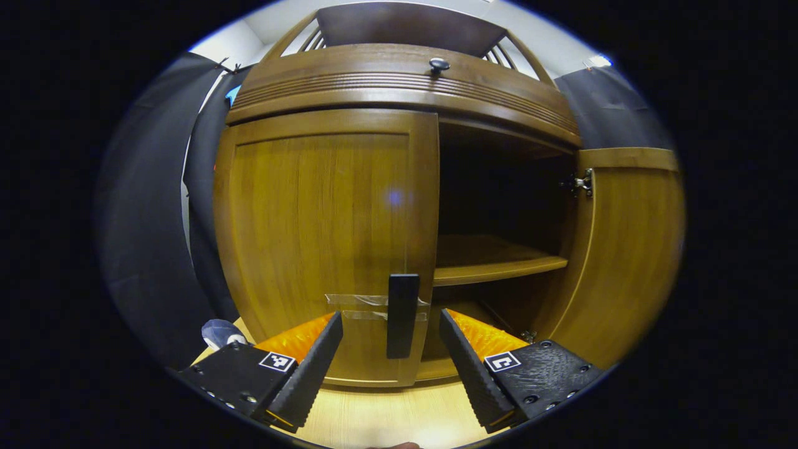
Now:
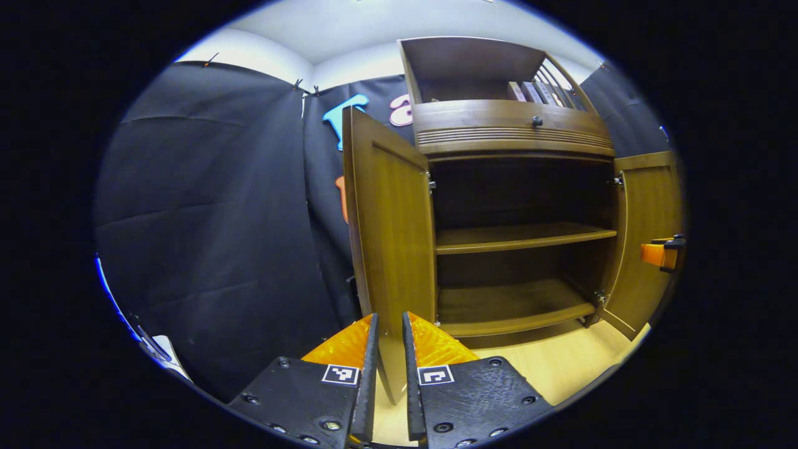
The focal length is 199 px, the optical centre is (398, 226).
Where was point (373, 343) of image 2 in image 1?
on the gripper
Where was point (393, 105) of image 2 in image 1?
hidden
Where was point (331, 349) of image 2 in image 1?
on the gripper
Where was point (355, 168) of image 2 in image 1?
moved
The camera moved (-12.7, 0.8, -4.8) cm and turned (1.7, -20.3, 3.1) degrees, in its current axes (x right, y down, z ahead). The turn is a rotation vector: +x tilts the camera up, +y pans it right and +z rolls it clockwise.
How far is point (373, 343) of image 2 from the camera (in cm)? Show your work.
Match in image 1: it moves with the camera, so can't triangulate
Depth ≈ 9.2 cm
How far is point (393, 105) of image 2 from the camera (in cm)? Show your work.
Match in image 1: hidden, so can't triangulate
Depth ≈ 89.3 cm
